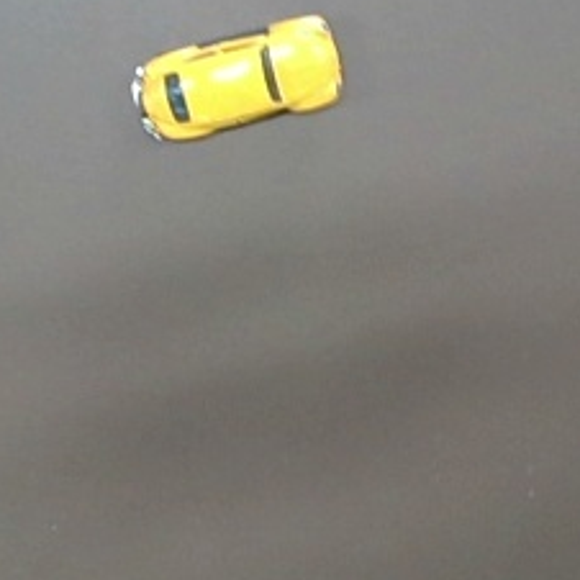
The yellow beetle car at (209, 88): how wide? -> Looks like 4.4 centimetres.
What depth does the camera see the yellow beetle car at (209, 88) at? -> I'd estimate 50.7 centimetres.
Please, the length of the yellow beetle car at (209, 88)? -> Roughly 10.8 centimetres.
